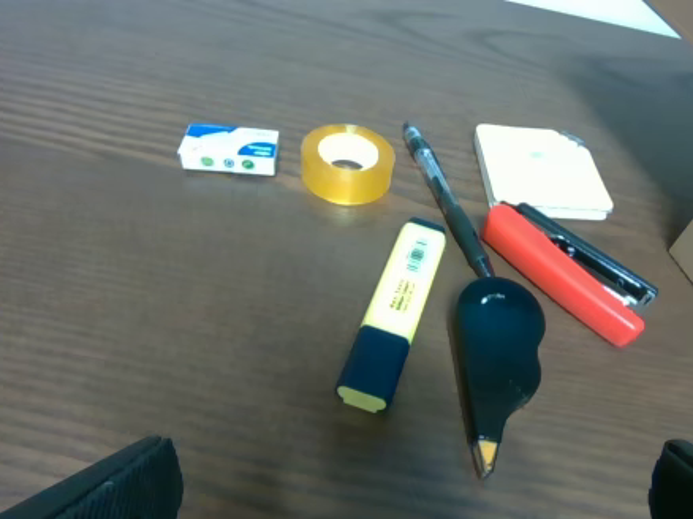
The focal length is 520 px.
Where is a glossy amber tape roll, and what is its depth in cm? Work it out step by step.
Location: (347, 152)
Edges: (302, 165), (393, 165)
Size in the image = 393 - 302 = 91 px
Actual size ≈ 5.2 cm
Depth = focal length * actual size / size in the image = 520 * 5.2 / 91 = 29.7 cm
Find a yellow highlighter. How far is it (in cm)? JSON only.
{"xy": [367, 382], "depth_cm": 21.6}
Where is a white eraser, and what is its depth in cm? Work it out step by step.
Location: (220, 149)
Edges: (181, 145), (276, 152)
Size in the image = sqrt((276 - 181)^2 + (152 - 145)^2) = 95 px
Actual size ≈ 5.3 cm
Depth = focal length * actual size / size in the image = 520 * 5.3 / 95 = 29.0 cm
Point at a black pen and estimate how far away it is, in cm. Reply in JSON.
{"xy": [462, 230], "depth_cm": 29.5}
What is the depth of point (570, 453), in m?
0.23
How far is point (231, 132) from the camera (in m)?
0.30
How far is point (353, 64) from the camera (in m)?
0.40
